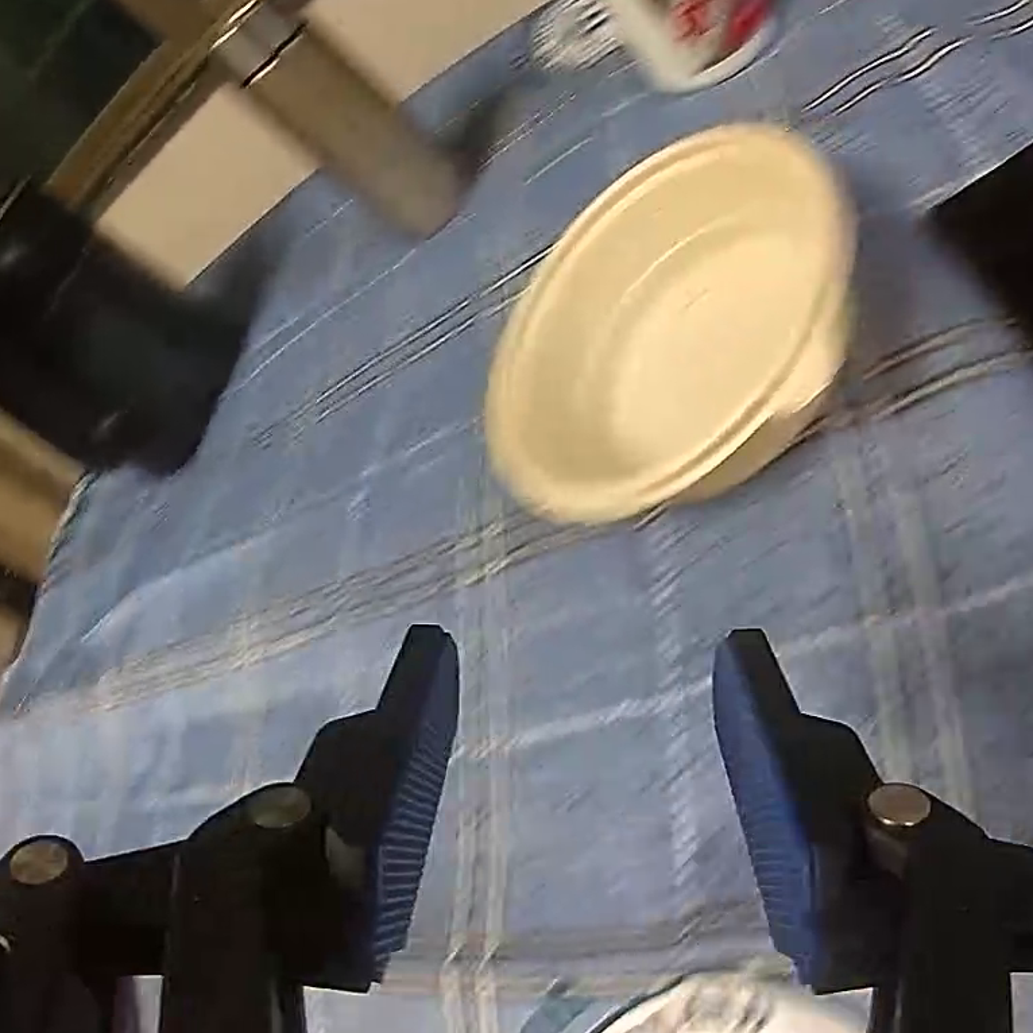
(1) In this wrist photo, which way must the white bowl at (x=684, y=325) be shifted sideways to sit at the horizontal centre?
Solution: left
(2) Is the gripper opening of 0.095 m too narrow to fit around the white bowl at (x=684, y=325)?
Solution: yes
